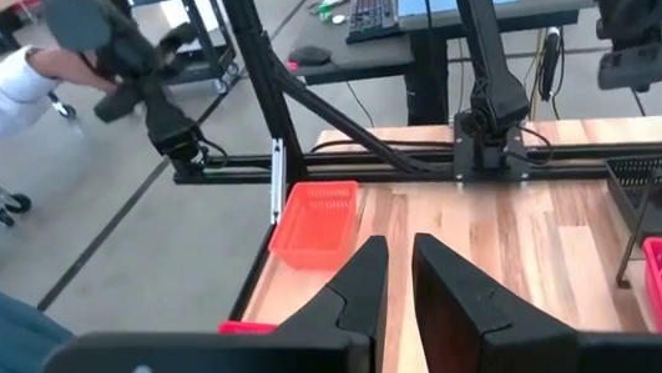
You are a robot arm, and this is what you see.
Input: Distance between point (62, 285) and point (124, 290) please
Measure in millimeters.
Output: That's roughly 392 millimeters.
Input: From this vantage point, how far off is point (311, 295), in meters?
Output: The depth is 0.608 meters.
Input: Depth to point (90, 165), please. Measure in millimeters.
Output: About 3138 millimeters.
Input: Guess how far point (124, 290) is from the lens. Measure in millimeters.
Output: About 2086 millimeters from the camera.
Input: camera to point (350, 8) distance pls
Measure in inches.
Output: Somewhere near 51.3 inches.
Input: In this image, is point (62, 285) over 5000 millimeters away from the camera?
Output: no
